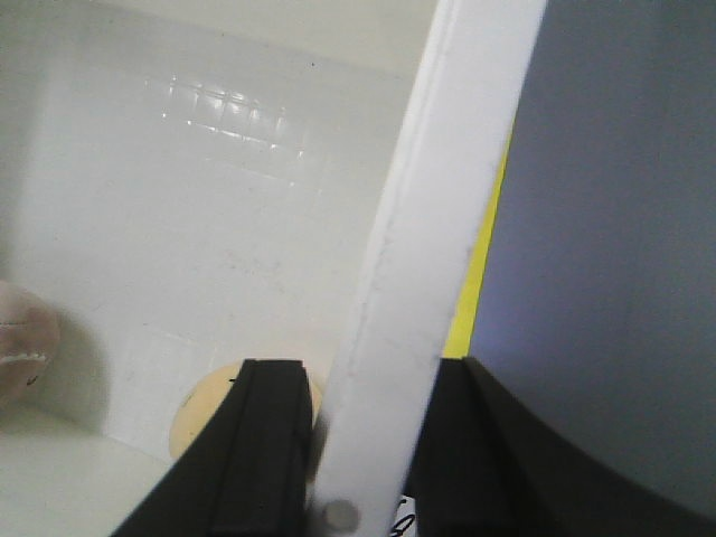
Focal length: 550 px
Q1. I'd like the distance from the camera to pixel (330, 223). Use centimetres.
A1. 33.1 cm

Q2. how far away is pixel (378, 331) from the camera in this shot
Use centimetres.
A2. 8.0 cm

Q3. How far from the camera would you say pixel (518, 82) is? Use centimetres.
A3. 7.9 cm

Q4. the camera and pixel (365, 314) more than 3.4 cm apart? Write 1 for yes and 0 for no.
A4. 1

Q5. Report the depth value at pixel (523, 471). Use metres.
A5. 0.075 m

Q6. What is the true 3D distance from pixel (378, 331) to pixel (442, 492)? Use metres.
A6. 0.024 m

